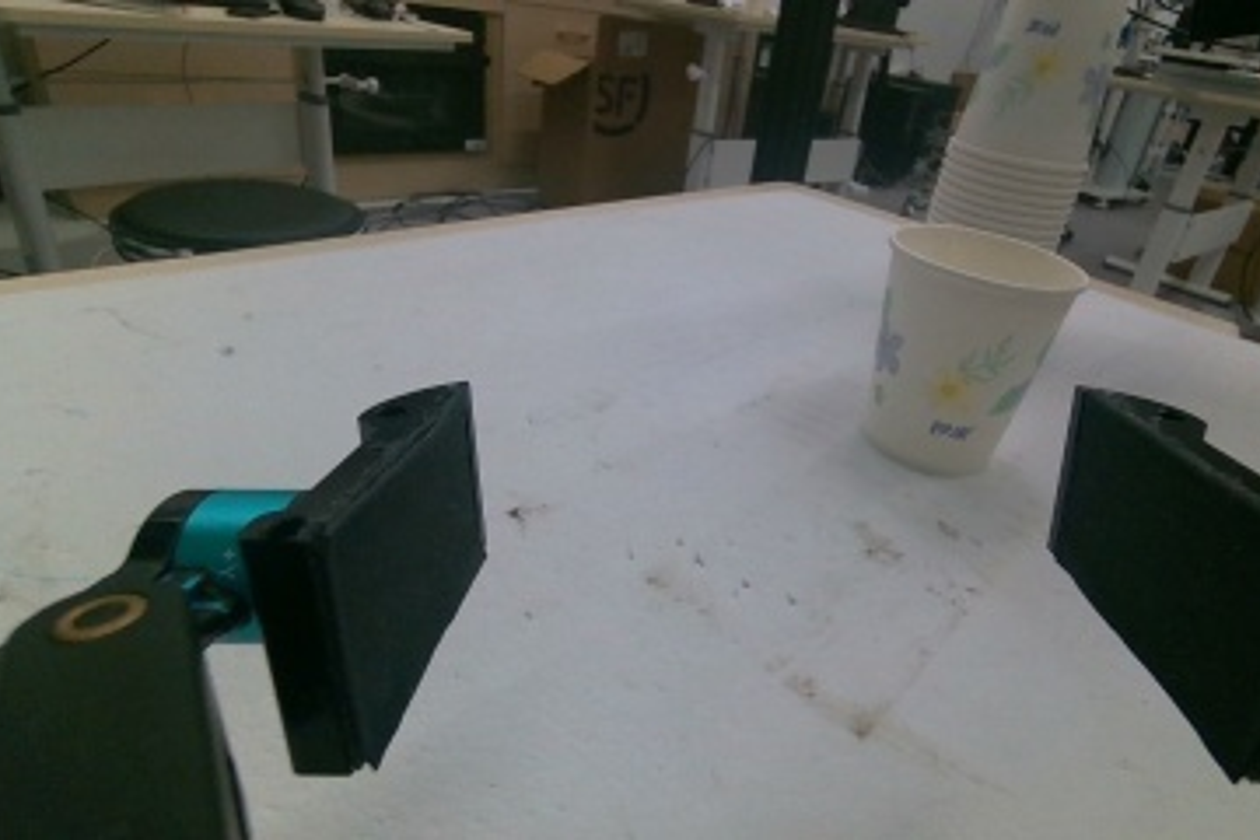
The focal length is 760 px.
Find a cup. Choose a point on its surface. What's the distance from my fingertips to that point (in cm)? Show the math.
Where the fingertips would meet: pixel (765, 469), depth ≈ 11.4 cm
Cup: pixel (981, 288), depth ≈ 25.0 cm
Ahead = object depth − fingertip depth = 25.0 − 11.4 = 13.6 cm
Right of the fingertips ≈ 8.3 cm
Down from the fingertips ≈ -5.1 cm
Straight-line distance = √(ahead² + right² + down²) = √(13.6² + 8.3² + (-5.1)²) = 16.7 cm
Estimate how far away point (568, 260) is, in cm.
44.7
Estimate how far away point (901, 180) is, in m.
3.530
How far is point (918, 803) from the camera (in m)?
0.170
